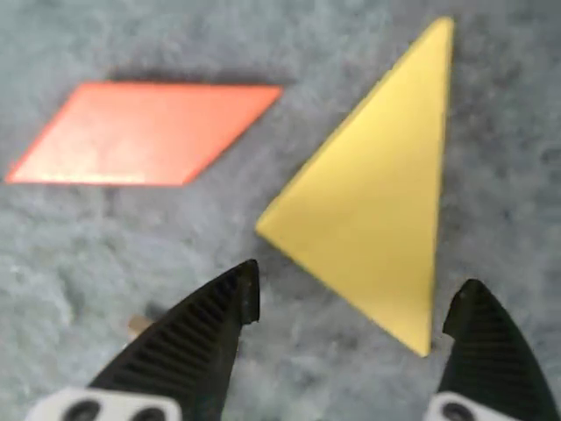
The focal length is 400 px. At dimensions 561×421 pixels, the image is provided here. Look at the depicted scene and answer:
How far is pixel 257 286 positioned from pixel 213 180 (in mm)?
34

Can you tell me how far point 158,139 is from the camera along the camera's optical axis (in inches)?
4.18

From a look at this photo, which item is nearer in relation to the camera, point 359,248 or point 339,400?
point 359,248

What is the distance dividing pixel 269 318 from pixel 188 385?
0.182 ft

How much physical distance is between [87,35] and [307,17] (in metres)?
0.058

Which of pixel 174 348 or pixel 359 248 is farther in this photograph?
pixel 359 248

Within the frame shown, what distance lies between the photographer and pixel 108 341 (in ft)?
0.453

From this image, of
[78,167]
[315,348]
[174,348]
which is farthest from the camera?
[315,348]

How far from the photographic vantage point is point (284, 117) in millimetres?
112

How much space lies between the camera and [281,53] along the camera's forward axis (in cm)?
10.7

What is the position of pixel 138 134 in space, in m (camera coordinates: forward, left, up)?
(0.106, 0.036, 0.019)

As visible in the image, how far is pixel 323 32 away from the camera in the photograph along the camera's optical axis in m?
0.105

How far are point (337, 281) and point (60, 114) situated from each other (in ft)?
0.295

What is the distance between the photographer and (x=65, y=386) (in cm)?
14.5

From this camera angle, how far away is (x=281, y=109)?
111mm

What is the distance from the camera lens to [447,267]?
12.7 cm

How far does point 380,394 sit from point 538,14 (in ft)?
0.420

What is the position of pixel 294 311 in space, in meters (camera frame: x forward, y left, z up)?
(0.133, -0.006, -0.035)

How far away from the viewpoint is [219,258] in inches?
4.98

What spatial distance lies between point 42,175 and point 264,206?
62mm

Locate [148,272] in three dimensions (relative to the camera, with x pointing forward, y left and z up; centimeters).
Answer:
(12.9, 4.1, -2.1)

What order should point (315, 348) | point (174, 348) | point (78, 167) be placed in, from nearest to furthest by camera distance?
1. point (174, 348)
2. point (78, 167)
3. point (315, 348)

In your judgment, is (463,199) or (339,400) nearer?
(463,199)
